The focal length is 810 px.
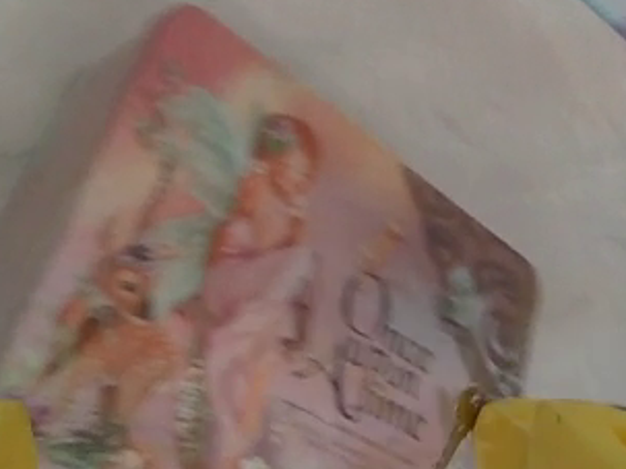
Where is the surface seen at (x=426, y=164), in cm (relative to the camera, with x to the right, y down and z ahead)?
(7.1, -4.5, 51.5)

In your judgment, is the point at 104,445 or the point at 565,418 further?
the point at 104,445

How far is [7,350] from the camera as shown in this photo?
0.25 metres

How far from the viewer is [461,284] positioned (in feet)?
1.27

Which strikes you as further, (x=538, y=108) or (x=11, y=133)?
(x=538, y=108)

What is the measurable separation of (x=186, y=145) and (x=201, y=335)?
0.225 feet

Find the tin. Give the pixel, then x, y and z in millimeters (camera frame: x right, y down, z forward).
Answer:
(248, 323), at (-24, 32, 308)

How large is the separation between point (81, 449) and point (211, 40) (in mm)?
154

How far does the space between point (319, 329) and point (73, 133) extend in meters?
0.12

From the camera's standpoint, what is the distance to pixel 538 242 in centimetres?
58.1

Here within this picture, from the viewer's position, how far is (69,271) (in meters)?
0.26

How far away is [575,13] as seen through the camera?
0.66 metres

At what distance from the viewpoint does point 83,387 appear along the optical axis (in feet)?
0.86

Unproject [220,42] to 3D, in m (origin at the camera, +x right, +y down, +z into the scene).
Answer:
(-0.037, -0.076, 0.312)

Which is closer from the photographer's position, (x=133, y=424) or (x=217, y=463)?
(x=133, y=424)

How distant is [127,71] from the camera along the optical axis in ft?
0.95

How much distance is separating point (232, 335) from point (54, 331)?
0.07 m

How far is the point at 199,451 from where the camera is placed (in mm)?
288
